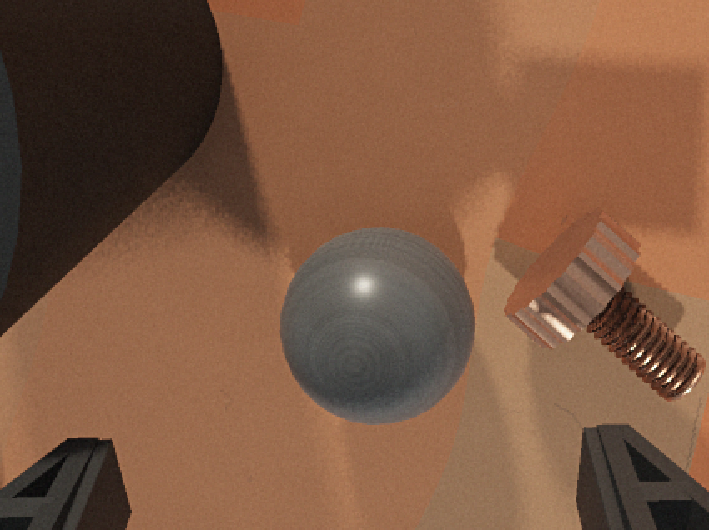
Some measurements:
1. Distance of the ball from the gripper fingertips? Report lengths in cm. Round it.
Roughly 3 cm.
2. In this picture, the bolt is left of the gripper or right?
Right.
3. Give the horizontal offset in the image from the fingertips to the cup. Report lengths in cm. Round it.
Left 4 cm.
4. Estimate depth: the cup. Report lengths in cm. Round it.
Roughly 11 cm.
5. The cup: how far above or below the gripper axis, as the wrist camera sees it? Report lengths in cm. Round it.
Up 6 cm.
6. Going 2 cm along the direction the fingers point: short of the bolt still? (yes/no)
Yes.
